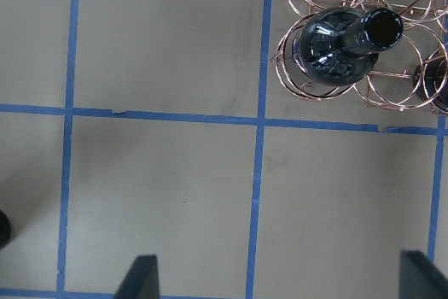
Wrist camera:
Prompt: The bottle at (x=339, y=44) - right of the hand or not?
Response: yep

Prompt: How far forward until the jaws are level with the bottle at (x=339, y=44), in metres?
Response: 0.174 metres

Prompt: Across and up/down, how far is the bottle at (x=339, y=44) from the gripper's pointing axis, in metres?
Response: right: 0.063 metres, up: 0.096 metres

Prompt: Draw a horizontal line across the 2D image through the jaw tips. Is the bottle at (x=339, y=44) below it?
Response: nope

